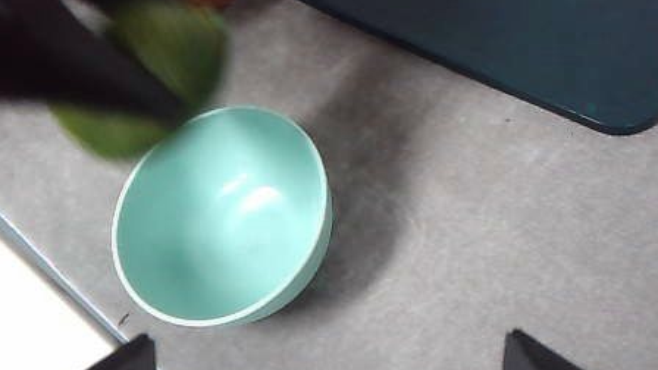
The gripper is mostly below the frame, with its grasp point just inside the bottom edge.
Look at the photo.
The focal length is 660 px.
[request] How far must the jaws travel forward to reach the level of the teal bowl located at column 221, row 226, in centimeters? Just the number.
[reply] 25.3
[request] Please report the left/right offset of the teal bowl located at column 221, row 226 from the gripper. Report lengths in centimeters.
[reply] left by 6.4
